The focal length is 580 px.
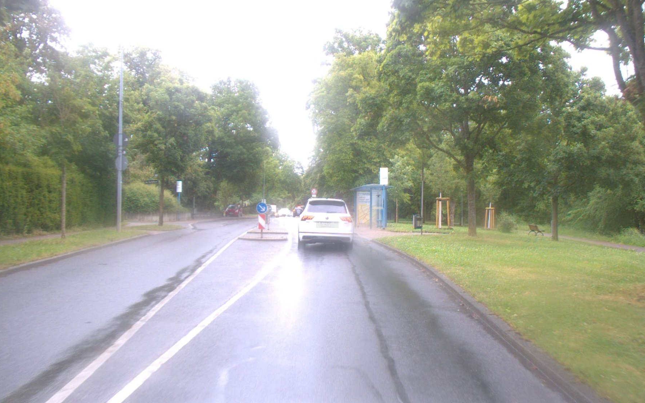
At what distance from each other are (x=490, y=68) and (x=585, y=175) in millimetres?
11317

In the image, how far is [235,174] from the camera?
76112mm

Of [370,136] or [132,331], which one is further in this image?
[370,136]

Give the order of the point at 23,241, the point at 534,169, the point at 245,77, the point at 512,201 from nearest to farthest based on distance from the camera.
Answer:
the point at 23,241 < the point at 534,169 < the point at 245,77 < the point at 512,201

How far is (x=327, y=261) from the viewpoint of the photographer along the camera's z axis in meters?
15.5

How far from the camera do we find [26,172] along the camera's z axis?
20.5 m

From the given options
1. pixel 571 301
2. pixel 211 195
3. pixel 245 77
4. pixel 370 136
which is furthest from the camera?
pixel 245 77

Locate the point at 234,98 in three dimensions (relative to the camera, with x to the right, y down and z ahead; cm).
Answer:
(-1026, -1146, 6831)

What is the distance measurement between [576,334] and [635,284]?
13.4 feet

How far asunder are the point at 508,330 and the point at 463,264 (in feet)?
22.9

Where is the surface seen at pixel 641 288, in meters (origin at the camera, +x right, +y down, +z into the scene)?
(5.01, 1.31, 9.05)

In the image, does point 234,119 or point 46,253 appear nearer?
point 46,253

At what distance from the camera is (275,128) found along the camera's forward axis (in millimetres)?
71080

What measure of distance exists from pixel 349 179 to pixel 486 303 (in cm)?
3973

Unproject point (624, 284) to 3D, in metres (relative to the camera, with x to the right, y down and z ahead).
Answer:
(5.17, 1.35, 9.86)

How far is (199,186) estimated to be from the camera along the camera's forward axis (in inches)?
2228

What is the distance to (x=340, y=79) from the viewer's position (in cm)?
4800

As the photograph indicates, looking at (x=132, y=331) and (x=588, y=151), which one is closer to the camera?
(x=132, y=331)

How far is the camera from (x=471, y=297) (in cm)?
927

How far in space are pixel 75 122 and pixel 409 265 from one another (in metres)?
10.9

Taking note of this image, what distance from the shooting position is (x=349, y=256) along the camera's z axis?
58.8 ft

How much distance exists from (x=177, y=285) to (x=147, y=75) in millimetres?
56105

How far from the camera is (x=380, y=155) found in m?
58.4
